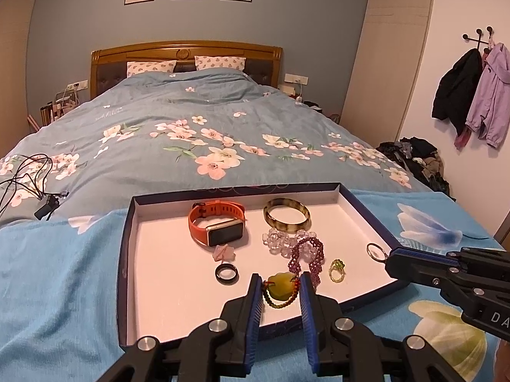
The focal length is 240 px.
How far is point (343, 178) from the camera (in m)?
0.631
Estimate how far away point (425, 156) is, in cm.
143.7
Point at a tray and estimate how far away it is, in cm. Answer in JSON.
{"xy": [168, 290], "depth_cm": 19.5}
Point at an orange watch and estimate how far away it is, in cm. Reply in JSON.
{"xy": [222, 233], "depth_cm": 24.3}
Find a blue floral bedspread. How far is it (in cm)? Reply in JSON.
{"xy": [160, 132], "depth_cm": 56.4}
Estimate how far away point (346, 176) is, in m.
0.652
